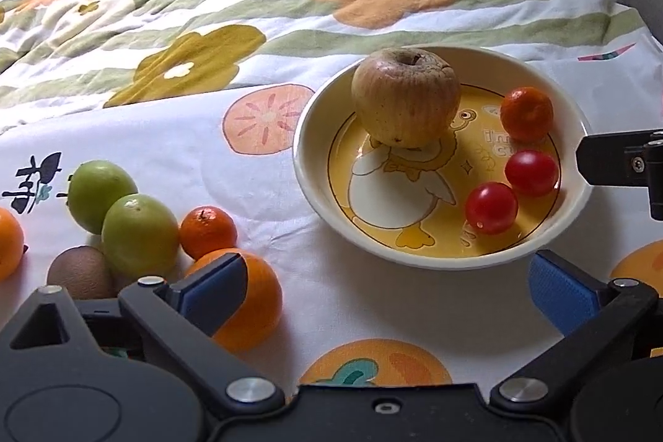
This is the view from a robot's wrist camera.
Which is larger in real life: the red tomato at column 489, row 207 or the wrinkled brown apple at column 403, row 90? Answer in JSON.
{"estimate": "wrinkled brown apple"}
To get the red tomato at column 489, row 207 to the wrinkled brown apple at column 403, row 90, which way does it have to go in the frame: down or up? Answer in JSON.
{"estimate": "up"}
Compared to the wrinkled brown apple at column 403, row 90, is the green fruit at column 97, row 185 more to the left or to the right in this photo? Answer in JSON.
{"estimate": "left"}
